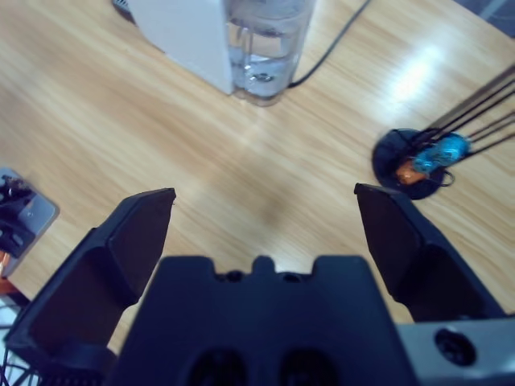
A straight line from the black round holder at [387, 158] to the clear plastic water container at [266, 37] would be 233 mm long.
